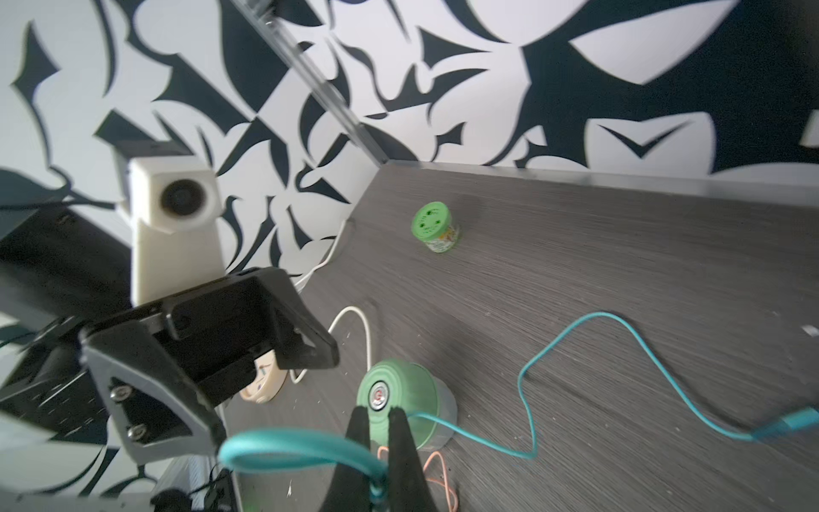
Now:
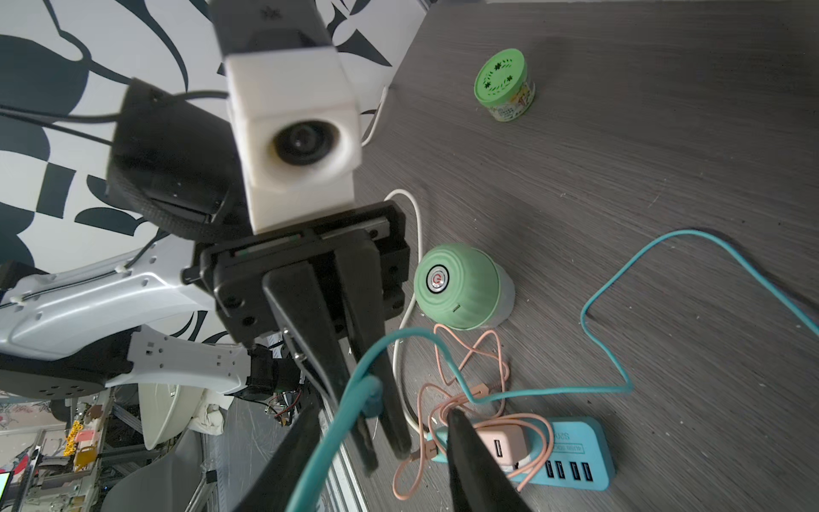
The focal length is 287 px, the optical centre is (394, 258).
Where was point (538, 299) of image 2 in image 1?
[478, 415]
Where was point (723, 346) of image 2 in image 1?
[630, 452]
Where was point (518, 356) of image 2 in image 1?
[465, 482]
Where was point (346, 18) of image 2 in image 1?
[313, 169]
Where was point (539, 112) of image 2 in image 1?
[464, 247]
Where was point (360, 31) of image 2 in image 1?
[324, 178]
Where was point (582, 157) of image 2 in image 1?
[498, 283]
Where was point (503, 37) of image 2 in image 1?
[433, 191]
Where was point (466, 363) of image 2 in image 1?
hidden
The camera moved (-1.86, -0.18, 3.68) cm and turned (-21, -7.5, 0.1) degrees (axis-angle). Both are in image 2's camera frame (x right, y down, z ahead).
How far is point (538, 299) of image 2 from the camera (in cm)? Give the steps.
Same point in image 1: (478, 415)
Lens distortion: small, but non-square pixels can throw off triangulation
Estimated depth ≈ 33.4 cm
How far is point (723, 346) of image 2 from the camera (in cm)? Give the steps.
Same point in image 1: (630, 452)
Lens distortion: small, but non-square pixels can throw off triangulation
Estimated depth ≈ 23.1 cm
